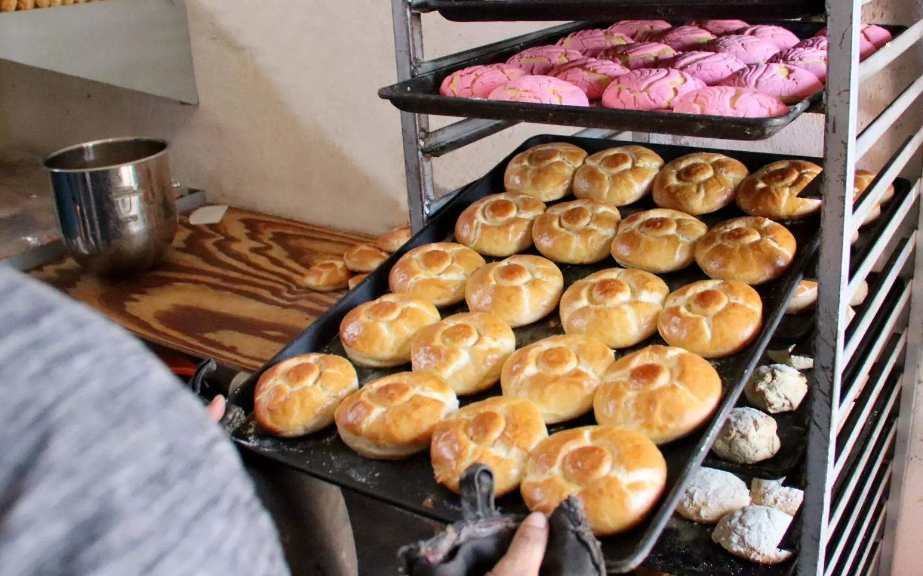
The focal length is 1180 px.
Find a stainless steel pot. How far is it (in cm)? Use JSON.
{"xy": [114, 203], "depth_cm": 208.3}
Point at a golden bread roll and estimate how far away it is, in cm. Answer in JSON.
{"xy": [596, 476], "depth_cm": 108.8}
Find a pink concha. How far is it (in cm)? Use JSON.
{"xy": [729, 102], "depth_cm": 122.7}
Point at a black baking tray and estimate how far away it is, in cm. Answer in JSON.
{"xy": [581, 114], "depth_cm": 118.9}
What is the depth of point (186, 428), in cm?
66.1
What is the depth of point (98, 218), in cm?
208.9
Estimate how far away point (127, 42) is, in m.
2.341
